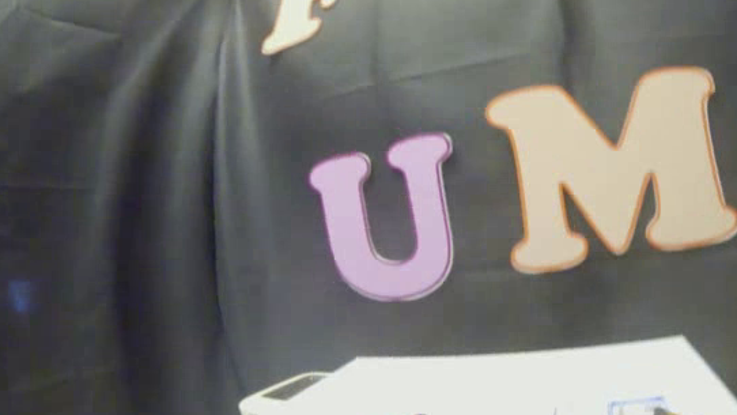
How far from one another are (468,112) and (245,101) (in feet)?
1.673

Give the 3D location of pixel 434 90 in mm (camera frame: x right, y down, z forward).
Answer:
(105, -233, 740)

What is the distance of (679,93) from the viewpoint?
53.8cm

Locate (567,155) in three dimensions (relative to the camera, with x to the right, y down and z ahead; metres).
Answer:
(0.308, -0.097, 0.629)

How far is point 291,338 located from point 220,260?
0.783 ft

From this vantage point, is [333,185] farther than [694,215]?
Yes

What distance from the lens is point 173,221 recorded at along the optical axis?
0.953m

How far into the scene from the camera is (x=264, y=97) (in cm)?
90.4

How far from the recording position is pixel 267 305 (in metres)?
0.857

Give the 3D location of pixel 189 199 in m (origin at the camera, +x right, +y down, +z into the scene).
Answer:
(-0.418, -0.027, 0.945)

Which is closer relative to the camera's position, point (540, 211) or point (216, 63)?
point (540, 211)

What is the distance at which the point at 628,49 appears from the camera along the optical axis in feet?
1.901

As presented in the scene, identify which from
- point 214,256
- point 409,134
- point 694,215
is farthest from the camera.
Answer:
point 214,256

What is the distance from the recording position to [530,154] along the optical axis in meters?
0.658

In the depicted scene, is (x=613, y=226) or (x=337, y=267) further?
(x=337, y=267)

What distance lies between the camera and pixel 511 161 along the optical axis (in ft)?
2.207

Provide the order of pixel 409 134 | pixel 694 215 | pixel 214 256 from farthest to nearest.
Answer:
pixel 214 256
pixel 409 134
pixel 694 215

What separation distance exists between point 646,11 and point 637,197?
37.8cm

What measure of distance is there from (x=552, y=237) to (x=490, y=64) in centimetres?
35.3

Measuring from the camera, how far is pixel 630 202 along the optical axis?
1.897ft

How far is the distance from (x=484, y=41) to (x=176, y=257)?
0.820 meters

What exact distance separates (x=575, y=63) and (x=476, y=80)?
0.172 m

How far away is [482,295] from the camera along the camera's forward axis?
691 millimetres
